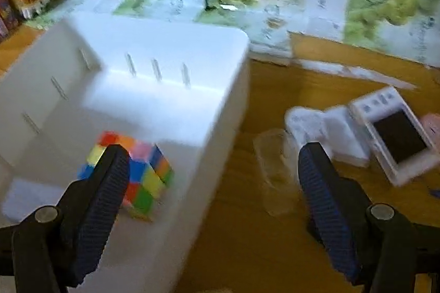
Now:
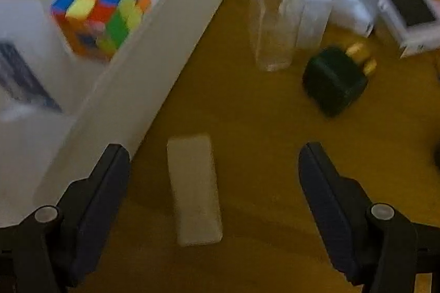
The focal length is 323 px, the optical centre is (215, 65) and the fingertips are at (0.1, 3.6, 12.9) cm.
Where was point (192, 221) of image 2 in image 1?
out of view
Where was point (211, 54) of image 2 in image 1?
[225, 207]
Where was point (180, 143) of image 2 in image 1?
out of view
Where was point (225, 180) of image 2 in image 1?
out of view
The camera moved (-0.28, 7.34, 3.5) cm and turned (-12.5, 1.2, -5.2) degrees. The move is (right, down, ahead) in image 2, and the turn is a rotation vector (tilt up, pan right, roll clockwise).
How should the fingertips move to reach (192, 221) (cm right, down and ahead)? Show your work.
In image 1: out of view, so can't triangulate
Depth by eye ≈ 14.6 cm
Right of the camera ≈ -1.2 cm
Down from the camera ≈ 7.7 cm
From the fingertips = (right, down, depth) - fingertips = (-1.2, 7.7, 14.6) - (0.1, 3.6, 12.9) = (-1.3, 4.1, 1.7) cm
Would closing now pinch that exact spot? no
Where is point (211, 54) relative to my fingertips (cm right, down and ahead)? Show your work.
In image 1: (225, 207)
Lens distortion: too large to triangulate
Depth by eye ≈ 25.7 cm
Right of the camera = (x - centre x) · depth / focal length = (211 - 215) · 25.7 / 323 = -0.3 cm
Down from the camera = (y - centre y) · depth / focal length = (54 - 65) · 25.7 / 323 = -0.9 cm
From the fingertips = (right, down, depth) - fingertips = (-0.3, -0.9, 25.7) - (0.1, 3.6, 12.9) = (-0.4, -4.5, 12.8) cm
Would closing now pinch that exact spot? no
